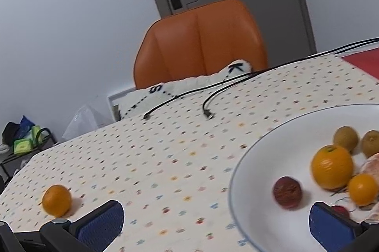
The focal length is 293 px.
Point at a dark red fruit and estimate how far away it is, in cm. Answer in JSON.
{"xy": [288, 192], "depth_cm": 22.9}
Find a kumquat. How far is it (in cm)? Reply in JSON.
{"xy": [363, 189], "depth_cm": 20.3}
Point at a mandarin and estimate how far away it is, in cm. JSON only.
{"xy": [332, 167], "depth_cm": 22.7}
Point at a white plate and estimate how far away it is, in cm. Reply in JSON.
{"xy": [269, 157], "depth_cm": 27.5}
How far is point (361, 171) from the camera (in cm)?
22.5
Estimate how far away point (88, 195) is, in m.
0.369
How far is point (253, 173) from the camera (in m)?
0.258
